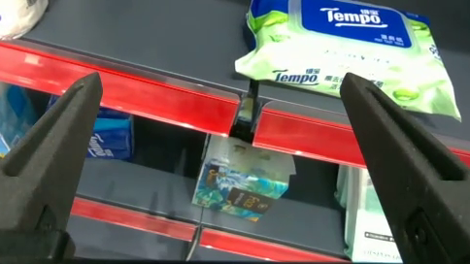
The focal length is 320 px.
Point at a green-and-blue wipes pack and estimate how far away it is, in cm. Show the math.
Pixel: (342, 43)
Edges: (252, 30), (445, 68)
Apparent size = √((445 - 252)² + (68 - 30)²) = 197 px
Real size ≈ 17.1 cm
Distance from the camera = focal length · real size / apparent size = 320 · 17.1 / 197 = 27.8 cm
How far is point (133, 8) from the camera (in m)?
0.347
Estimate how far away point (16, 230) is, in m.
0.065
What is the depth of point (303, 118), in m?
0.287
